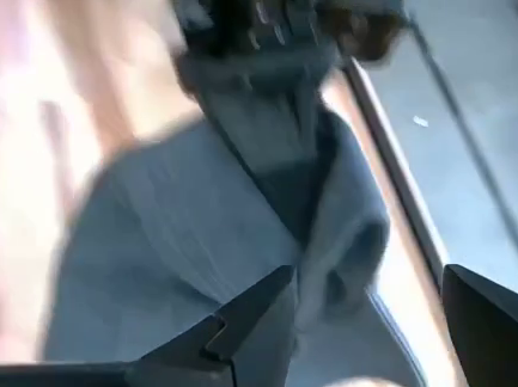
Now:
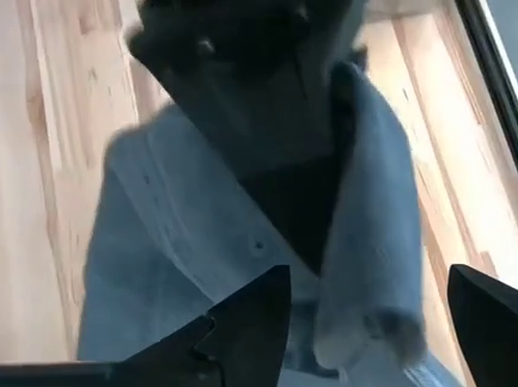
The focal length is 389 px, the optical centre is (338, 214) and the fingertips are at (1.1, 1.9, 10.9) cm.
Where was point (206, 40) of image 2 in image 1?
[246, 79]
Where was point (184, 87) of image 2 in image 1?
[223, 105]
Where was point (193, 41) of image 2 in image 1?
[237, 78]
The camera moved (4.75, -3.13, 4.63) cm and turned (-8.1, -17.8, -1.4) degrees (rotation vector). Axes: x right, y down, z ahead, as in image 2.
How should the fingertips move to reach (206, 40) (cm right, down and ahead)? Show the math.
Match in image 1: (246, 79)
Lens distortion: small
With the camera's turn undone = (246, 79) rotated by (8.1, 17.8, 1.4) degrees = (371, 17)
Parallax in x = 371 - 206 = 165 px
Pixels from centre = 371 - 338 = 33 px
Depth = (focal length * move right - pixels from centre * move ahead) / parallax = (389 * 4.75 - 33 * 4.63) / 165 = (1847.75 - 152.79) / 165 = 1694.96 / 165 = 10.3 cm
Right of the camera = (x - centre x) * depth / focal length = (206 - 338) * 10.3 / 389 = -3.5 cm
Down from the camera = (y - centre y) * depth / focal length = (40 - 214) * 10.3 / 389 = -4.6 cm
Offset = (right, down, depth) - fingertips = (-3.5, -4.6, 10.3) - (1.1, 1.9, 10.9) = (-4.6, -6.5, -0.6) cm
Would the fingertips close on that exact spot? no
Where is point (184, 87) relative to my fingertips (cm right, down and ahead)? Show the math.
Match in image 1: (223, 105)
Lens distortion: small
With the camera's turn undone = (223, 105) rotated by (8.1, 17.8, 1.4) degrees = (348, 47)
Parallax in x = 348 - 184 = 164 px
Pixels from centre = 348 - 338 = 10 px
Depth = (focal length * move right - pixels from centre * move ahead) / parallax = (389 * 4.75 - 10 * 4.63) / 164 = (1847.75 - 46.3) / 164 = 1801.45 / 164 = 11.0 cm
Right of the camera = (x - centre x) * depth / focal length = (184 - 338) * 11.0 / 389 = -4.4 cm
Down from the camera = (y - centre y) * depth / focal length = (87 - 214) * 11.0 / 389 = -3.6 cm
Offset = (right, down, depth) - fingertips = (-4.4, -3.6, 11.0) - (1.1, 1.9, 10.9) = (-5.5, -5.5, 0.1) cm
Would the fingertips close on that exact spot? no
